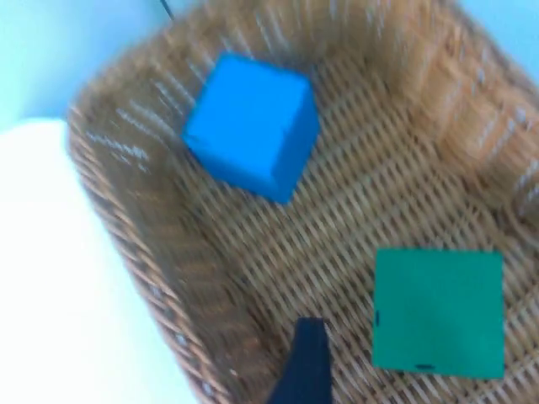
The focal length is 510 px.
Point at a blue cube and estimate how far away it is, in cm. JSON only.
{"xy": [251, 126], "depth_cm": 25.0}
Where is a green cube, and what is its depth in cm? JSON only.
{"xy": [438, 310], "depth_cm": 21.0}
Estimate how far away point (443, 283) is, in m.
0.212
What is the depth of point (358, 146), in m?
0.291
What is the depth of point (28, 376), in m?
0.308
